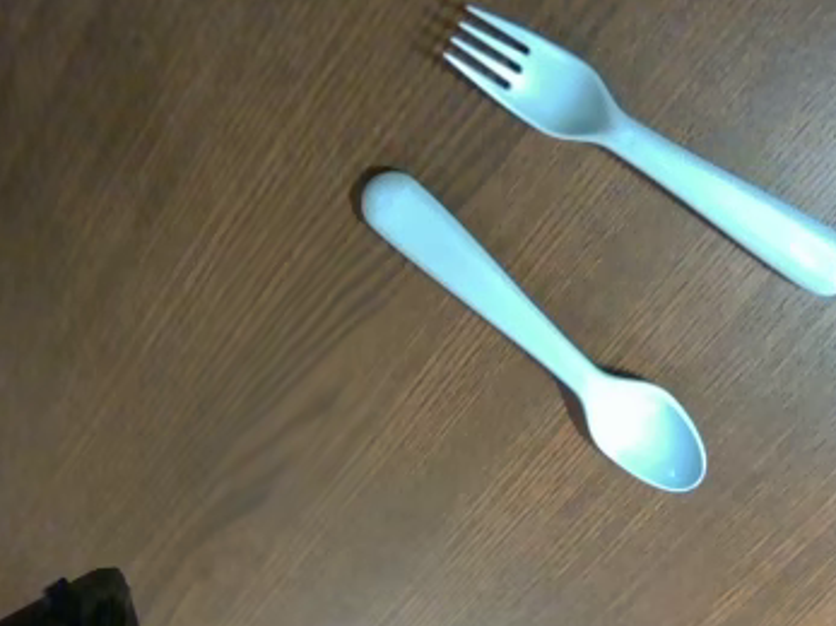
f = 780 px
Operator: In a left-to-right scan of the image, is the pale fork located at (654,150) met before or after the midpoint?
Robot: After
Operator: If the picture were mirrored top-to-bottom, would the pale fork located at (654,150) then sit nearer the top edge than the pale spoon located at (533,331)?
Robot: No
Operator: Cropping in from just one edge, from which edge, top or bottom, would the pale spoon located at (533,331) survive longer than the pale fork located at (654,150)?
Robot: Top
